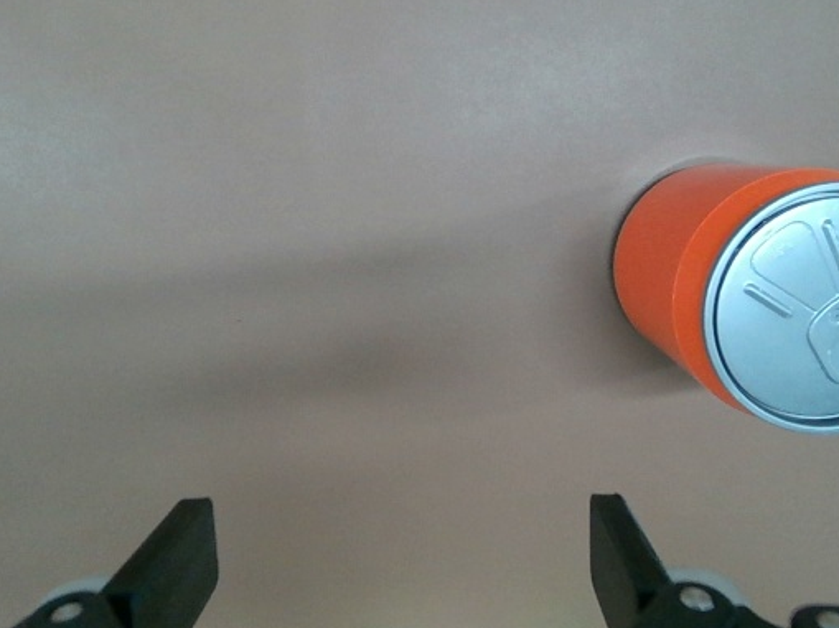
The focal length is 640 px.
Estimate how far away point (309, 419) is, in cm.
63.8
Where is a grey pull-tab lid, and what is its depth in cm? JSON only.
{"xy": [834, 295], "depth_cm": 40.2}
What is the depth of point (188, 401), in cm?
63.6
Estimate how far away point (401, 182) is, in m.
0.594
